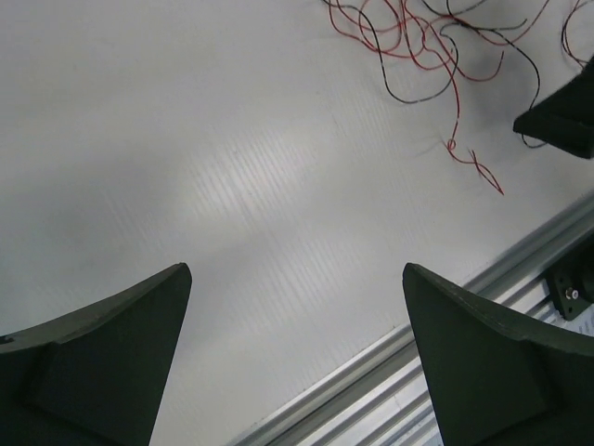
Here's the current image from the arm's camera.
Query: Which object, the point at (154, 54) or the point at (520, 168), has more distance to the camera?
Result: the point at (520, 168)
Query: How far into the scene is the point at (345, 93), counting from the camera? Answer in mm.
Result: 308 mm
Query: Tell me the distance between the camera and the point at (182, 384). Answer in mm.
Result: 288 mm
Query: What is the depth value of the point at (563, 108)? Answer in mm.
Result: 288 mm
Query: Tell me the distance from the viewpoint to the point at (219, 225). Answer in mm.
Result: 284 mm
